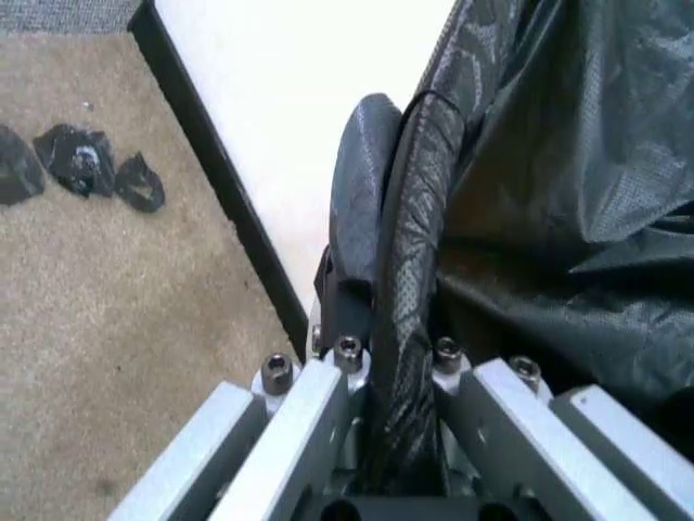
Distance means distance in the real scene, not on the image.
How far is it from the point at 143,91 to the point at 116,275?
227 millimetres

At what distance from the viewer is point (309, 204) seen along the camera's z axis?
0.530 metres

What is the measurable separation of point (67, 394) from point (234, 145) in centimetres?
32.2

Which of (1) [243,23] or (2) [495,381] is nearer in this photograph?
(2) [495,381]

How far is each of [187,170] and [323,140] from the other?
0.223 m

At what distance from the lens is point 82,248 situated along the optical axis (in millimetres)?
401

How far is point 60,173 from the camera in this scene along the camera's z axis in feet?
1.309

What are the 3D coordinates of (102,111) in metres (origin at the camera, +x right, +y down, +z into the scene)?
(-0.321, -0.151, 0.462)

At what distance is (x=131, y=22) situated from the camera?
0.531 m

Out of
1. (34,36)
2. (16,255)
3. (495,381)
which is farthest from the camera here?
(34,36)

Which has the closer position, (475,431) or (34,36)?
(475,431)

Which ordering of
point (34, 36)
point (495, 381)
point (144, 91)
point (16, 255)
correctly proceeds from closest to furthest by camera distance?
point (495, 381) < point (16, 255) < point (34, 36) < point (144, 91)

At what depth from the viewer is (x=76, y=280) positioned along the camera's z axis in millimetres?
388

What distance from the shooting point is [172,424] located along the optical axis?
1.411 ft

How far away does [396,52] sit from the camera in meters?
0.416

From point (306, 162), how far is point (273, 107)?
73 mm

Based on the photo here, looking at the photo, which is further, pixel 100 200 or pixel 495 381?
pixel 100 200

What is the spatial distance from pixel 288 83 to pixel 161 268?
0.836 ft

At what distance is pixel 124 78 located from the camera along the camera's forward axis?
19.76 inches

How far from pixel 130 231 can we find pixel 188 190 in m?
0.107

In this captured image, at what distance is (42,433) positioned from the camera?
1.094 ft

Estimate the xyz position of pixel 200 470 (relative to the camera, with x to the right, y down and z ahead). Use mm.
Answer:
(-26, 28, 64)

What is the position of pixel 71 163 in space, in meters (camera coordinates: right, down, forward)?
(-0.321, -0.088, 0.410)
